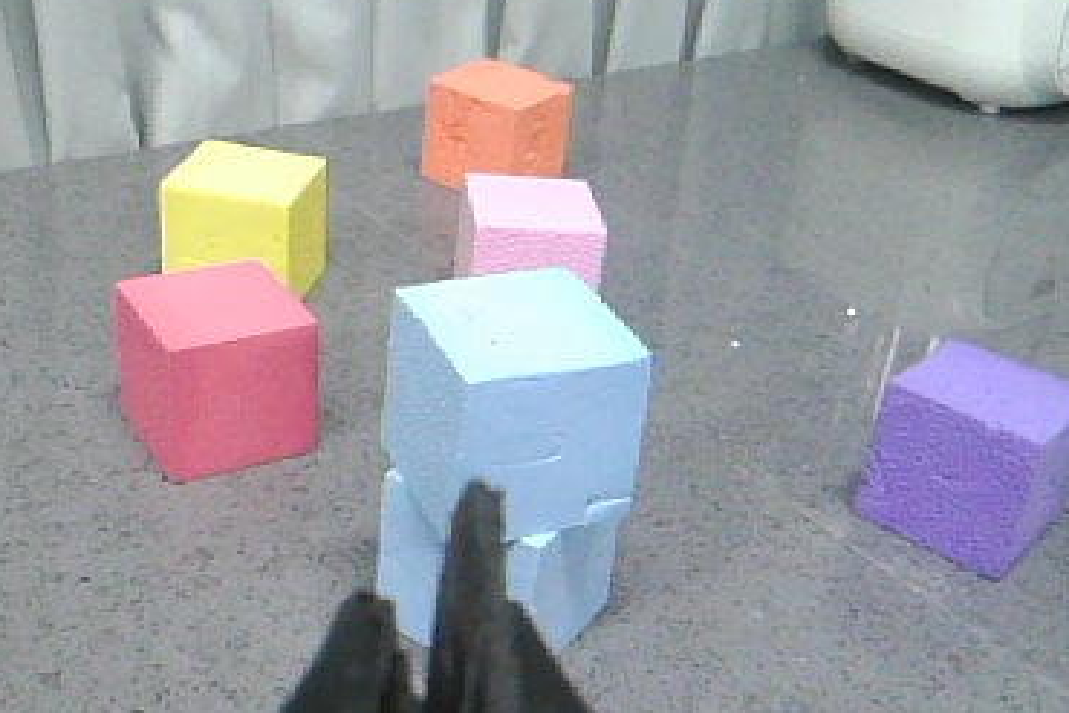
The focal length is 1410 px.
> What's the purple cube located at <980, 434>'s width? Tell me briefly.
Around 82 millimeters, I'd say.
